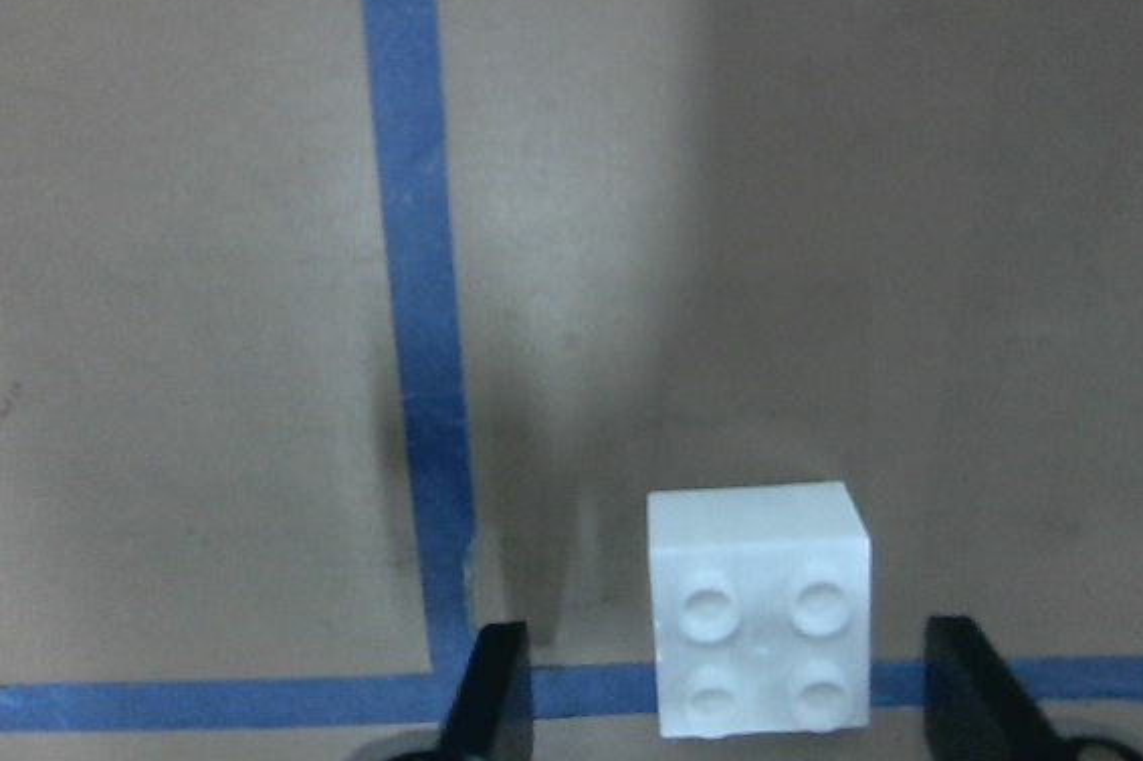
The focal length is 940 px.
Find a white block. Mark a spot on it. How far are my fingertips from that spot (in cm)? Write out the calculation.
Where the fingertips would meet: pixel (724, 664), depth ~ 16.0 cm
White block: pixel (760, 568), depth ~ 13.3 cm
Ahead = object depth - fingertip depth = 13.3 - 16.0 = -2.7 cm
Right of the fingertips ~ 0.3 cm
Down from the fingertips ~ -2.3 cm
Distance = sqrt(ahead**2 + right**2 + down**2) = sqrt((-2.7)**2 + 0.3**2 + (-2.3)**2) = 3.6 cm
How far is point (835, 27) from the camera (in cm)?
13.3
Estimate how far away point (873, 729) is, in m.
0.166
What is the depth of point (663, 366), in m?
0.147
